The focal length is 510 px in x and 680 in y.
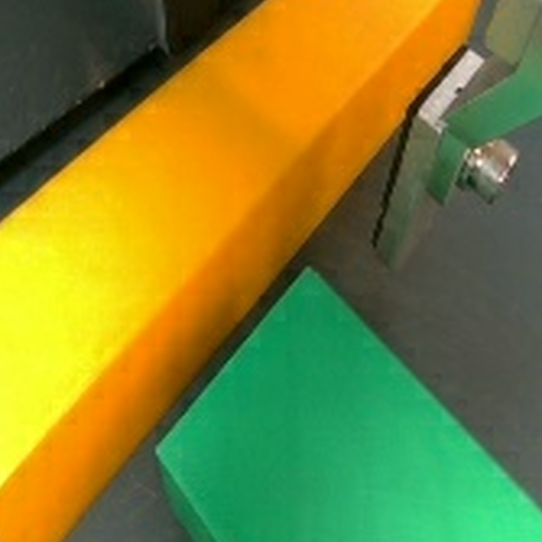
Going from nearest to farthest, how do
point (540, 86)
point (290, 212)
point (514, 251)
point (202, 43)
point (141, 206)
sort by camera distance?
point (540, 86) → point (141, 206) → point (290, 212) → point (514, 251) → point (202, 43)

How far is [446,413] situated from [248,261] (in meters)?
0.051

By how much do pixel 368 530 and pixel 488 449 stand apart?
55 mm

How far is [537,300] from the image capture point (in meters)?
0.154

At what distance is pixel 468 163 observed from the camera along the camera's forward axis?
10.8 centimetres

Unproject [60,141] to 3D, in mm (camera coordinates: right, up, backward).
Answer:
(-71, 33, -166)

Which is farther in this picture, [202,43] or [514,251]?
[202,43]

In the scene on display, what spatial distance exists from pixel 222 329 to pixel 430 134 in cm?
6.4

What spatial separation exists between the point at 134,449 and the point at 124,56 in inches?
3.96

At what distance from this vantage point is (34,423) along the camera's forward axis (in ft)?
0.295

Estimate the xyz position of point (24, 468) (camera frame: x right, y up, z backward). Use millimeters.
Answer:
(-43, -26, -89)

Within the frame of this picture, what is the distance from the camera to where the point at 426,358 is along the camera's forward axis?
0.143 meters

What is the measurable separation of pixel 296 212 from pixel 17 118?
3.52 inches

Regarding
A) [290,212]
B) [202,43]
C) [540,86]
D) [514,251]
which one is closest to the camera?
[540,86]

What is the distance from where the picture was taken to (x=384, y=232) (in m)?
0.132

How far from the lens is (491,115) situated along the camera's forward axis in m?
0.100

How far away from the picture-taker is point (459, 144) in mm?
106

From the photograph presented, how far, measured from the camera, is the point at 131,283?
0.340ft

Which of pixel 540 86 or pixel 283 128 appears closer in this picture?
pixel 540 86

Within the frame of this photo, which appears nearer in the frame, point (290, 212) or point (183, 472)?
point (183, 472)

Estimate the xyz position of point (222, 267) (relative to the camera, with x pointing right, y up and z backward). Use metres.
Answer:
(-0.011, 0.001, -0.116)

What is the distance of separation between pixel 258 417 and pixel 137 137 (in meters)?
0.057

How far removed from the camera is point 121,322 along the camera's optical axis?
10.0 centimetres
